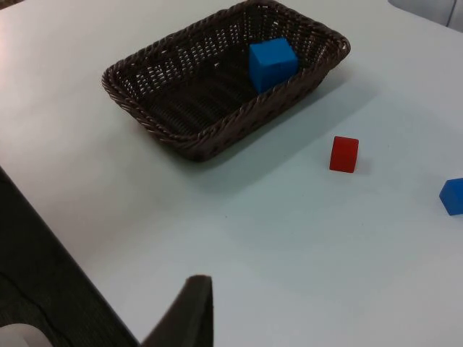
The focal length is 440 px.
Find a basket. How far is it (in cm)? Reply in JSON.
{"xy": [185, 86], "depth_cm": 62.9}
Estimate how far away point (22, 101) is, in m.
0.637
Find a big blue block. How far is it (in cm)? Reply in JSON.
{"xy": [273, 64], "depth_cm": 55.9}
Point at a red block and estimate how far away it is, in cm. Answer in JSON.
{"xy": [344, 151], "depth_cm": 50.1}
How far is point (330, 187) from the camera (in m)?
0.505
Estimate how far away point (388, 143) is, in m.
0.548
